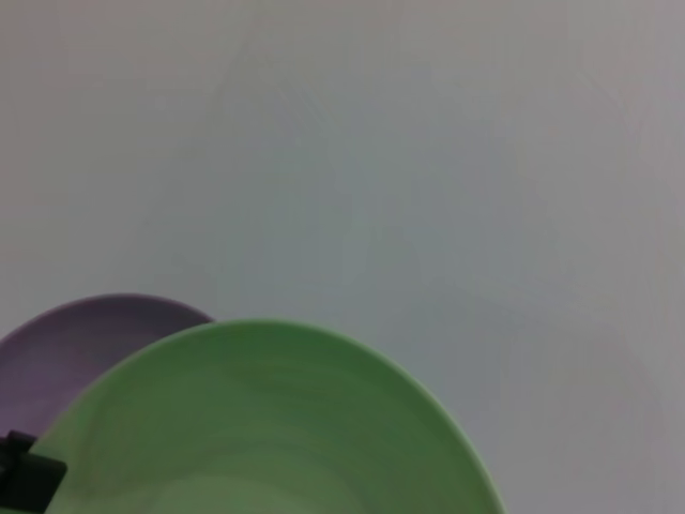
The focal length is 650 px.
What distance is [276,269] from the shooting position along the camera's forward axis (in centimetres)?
60.2

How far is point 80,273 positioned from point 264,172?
0.20m

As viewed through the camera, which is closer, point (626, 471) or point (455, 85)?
point (626, 471)

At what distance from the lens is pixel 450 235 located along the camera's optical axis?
596 mm

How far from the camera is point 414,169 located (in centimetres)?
61.8

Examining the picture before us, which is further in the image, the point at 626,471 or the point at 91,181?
the point at 91,181

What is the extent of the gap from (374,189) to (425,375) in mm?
181

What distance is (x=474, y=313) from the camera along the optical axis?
0.57 m

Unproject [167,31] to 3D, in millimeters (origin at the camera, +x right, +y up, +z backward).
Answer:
(-191, 238, -686)

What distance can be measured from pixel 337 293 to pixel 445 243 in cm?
10.9

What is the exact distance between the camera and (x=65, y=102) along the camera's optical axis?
0.67 meters

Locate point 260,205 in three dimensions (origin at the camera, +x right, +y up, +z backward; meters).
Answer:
(-0.086, 0.051, -0.622)

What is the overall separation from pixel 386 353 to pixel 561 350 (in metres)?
0.15

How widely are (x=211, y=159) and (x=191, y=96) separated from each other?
7.4 centimetres

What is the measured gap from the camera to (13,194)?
63.9cm

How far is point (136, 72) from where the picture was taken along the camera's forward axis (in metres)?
0.67

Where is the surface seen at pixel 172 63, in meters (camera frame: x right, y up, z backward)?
(-0.183, 0.201, -0.674)

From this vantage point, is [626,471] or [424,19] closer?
[626,471]

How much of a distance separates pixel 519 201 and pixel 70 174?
1.426 feet

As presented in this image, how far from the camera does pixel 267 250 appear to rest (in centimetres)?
60.8

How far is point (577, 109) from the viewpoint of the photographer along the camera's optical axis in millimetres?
618
